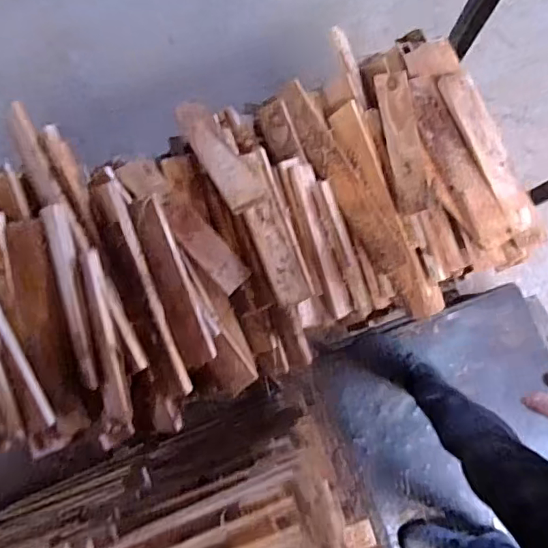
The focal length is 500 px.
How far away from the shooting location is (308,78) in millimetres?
2210

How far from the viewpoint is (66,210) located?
869 millimetres

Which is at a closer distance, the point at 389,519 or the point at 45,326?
the point at 45,326

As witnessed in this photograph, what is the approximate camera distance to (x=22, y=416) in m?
0.854

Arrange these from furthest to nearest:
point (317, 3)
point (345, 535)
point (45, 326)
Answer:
point (317, 3), point (345, 535), point (45, 326)

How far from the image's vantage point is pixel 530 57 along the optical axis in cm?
197.0

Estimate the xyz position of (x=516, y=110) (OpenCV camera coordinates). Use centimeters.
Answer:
(96.6, -65.1, 198.1)

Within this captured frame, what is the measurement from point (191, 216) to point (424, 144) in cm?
50.0

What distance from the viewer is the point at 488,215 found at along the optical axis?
983mm

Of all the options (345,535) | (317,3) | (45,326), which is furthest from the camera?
(317,3)

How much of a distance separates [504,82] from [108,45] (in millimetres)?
1688

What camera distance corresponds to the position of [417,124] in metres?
1.034

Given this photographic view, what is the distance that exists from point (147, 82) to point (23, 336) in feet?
5.540

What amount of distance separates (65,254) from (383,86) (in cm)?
71.1

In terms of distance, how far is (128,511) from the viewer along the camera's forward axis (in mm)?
948

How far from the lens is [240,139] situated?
1.093 metres

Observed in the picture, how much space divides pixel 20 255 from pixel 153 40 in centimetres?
165.9

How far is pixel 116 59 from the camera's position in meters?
2.187

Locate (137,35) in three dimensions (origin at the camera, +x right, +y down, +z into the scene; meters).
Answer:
(-0.607, -1.061, 2.207)

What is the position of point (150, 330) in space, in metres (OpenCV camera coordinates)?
(-0.214, 0.097, 0.858)

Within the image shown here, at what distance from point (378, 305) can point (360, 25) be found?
155.0cm

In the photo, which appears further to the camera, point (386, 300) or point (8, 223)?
point (386, 300)

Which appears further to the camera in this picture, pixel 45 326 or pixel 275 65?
pixel 275 65
